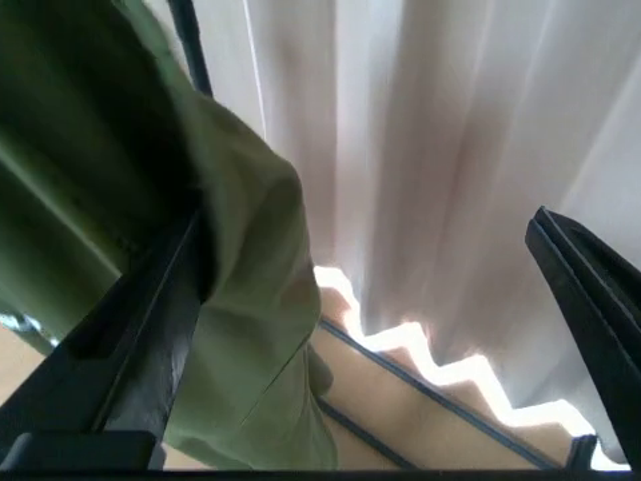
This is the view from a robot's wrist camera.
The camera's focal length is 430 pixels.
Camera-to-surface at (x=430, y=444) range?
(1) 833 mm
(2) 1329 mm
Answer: (1)
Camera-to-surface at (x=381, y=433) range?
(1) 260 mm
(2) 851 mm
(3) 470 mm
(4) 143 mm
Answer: (2)
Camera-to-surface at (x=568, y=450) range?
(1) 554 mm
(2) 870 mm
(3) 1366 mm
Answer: (2)
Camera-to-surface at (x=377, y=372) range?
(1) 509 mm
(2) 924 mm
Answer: (2)
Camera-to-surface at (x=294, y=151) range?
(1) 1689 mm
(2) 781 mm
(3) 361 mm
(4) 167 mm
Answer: (2)
